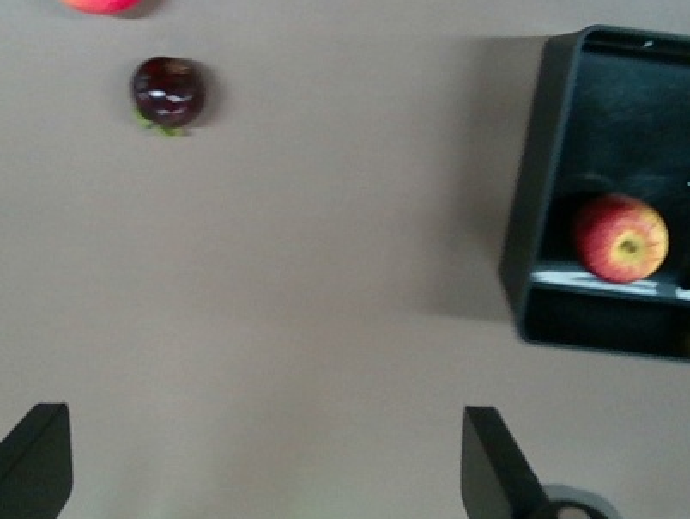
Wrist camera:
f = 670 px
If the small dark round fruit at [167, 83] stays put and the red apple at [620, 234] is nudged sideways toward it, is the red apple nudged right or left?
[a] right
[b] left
b

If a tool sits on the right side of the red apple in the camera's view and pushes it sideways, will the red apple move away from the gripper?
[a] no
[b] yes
a

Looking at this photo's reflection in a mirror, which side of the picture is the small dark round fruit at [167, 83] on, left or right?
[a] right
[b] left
a

